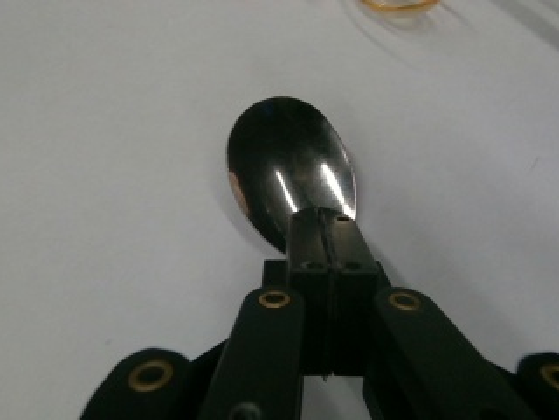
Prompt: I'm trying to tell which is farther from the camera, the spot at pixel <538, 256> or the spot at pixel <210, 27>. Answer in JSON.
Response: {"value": "spot at pixel <210, 27>"}

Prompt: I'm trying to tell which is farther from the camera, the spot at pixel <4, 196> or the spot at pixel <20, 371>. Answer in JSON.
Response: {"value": "spot at pixel <4, 196>"}

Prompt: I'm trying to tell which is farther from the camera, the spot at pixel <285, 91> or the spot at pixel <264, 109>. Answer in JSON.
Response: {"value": "spot at pixel <285, 91>"}

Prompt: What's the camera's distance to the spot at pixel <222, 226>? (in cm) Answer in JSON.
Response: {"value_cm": 11.7}

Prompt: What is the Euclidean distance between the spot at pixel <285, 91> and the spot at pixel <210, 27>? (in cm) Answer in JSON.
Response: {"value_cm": 4.5}

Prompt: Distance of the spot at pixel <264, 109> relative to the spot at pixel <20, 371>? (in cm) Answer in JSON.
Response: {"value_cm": 9.7}

